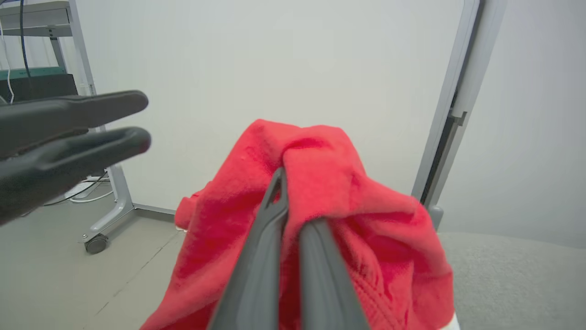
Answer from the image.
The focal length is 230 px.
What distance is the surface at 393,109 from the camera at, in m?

Its depth is about 0.539 m.

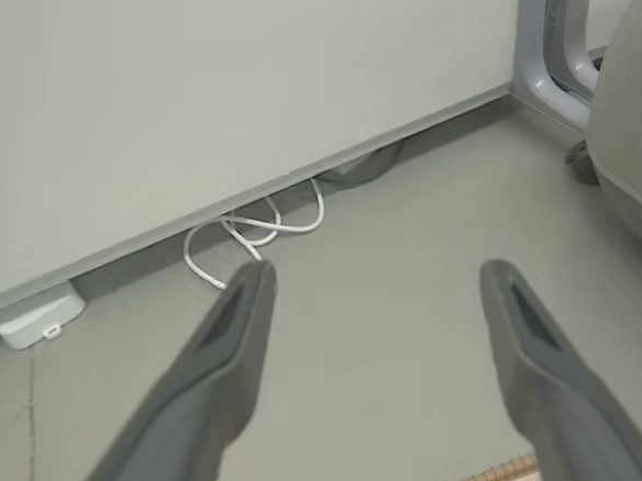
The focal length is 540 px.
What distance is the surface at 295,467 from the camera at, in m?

Its depth is about 0.518 m.

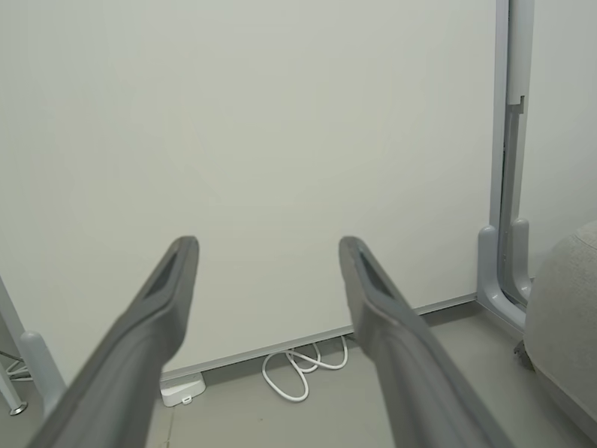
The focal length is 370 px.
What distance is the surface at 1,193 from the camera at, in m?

Its depth is about 0.584 m.

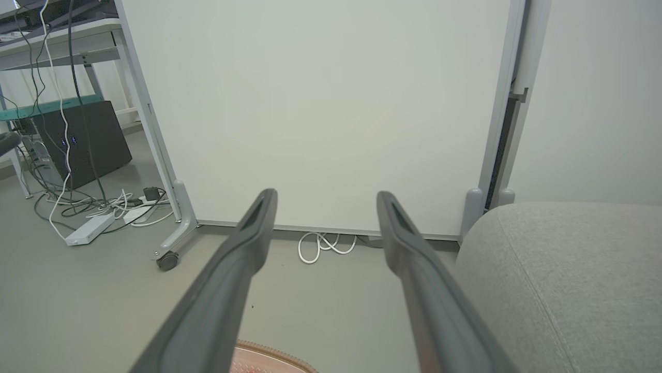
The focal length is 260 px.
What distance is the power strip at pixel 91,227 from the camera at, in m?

Its depth is about 1.061 m.

